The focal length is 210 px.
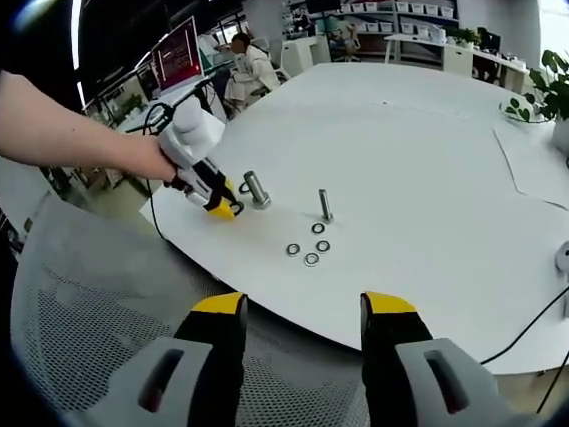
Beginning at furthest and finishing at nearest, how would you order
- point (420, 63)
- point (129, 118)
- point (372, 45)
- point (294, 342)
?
1. point (372, 45)
2. point (420, 63)
3. point (129, 118)
4. point (294, 342)

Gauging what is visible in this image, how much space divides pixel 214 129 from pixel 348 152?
0.267 metres

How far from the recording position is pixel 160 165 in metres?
0.248

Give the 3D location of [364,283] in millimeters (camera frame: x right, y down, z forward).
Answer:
(96, 86, 234)

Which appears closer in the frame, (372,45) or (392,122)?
(392,122)

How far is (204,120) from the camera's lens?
22.5cm

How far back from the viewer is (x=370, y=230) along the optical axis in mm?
277

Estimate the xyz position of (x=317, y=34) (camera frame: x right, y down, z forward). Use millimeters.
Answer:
(608, -3555, 3051)

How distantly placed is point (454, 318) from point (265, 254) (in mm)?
271

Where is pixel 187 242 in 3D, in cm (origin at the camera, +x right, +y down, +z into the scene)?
(-17.9, 5.5, 36.0)

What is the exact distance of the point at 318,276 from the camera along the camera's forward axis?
25.8 centimetres

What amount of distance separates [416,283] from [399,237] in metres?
0.070

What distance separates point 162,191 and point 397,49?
5.319 metres

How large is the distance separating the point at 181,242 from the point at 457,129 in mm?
669

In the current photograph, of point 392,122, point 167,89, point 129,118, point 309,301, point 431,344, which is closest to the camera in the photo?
point 431,344

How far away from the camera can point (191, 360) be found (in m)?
0.052

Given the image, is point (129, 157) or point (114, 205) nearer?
point (129, 157)

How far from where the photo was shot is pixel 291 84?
31.43 inches

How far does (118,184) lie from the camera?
9.354ft

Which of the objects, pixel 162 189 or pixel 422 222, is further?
pixel 162 189

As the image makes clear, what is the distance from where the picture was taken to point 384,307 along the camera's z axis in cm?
8.7

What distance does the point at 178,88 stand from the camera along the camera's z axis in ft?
2.105

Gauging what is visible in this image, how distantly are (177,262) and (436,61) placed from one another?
17.689 ft
